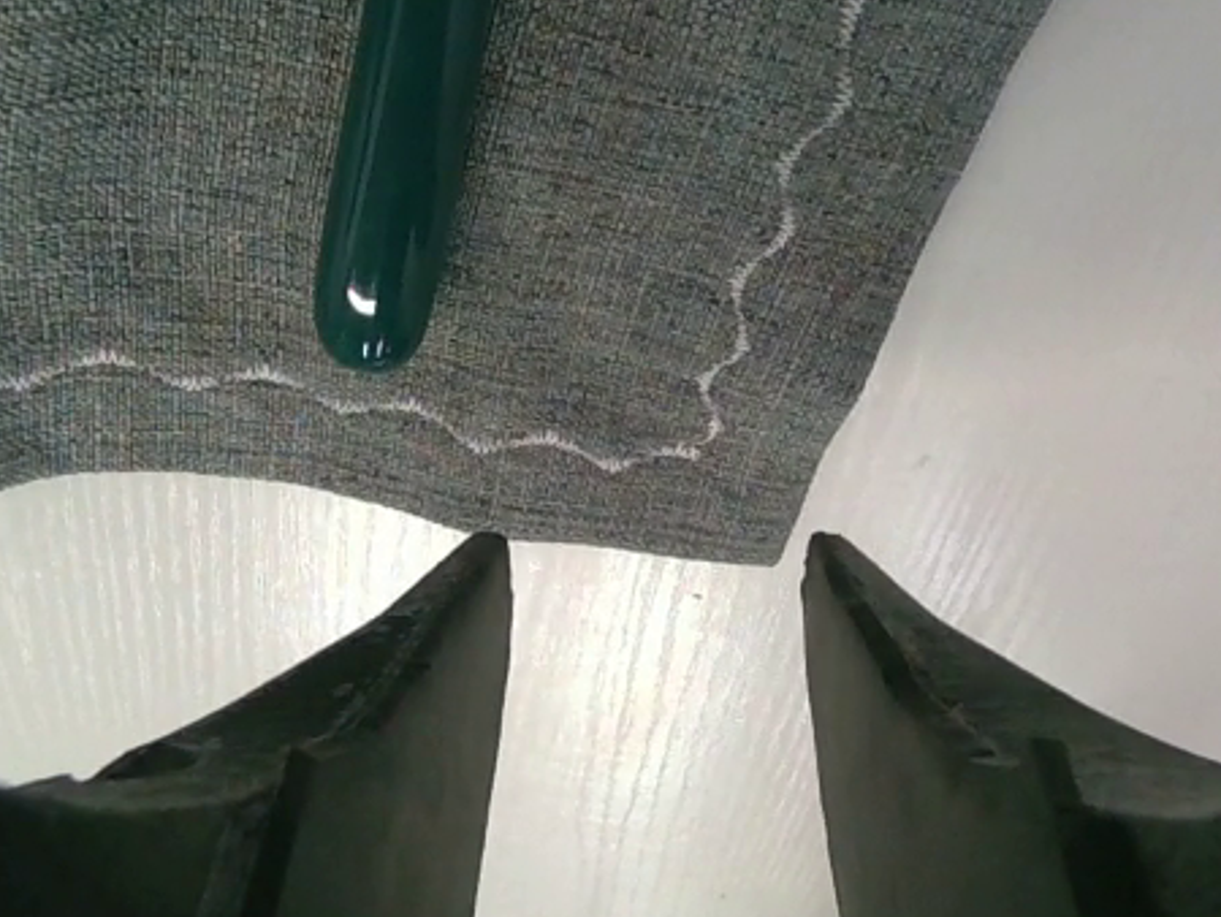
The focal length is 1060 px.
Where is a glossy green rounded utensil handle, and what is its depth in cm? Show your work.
Location: (421, 77)
Endpoints: (356, 59), (479, 82)
Apparent size = √((479 - 356)² + (82 - 59)²) = 125 px
Real size ≈ 1.5 cm
Distance from the camera = focal length · real size / apparent size = 1060 · 1.5 / 125 = 12.7 cm
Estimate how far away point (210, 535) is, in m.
0.185
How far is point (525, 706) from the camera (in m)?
0.217
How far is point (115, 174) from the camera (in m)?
0.141
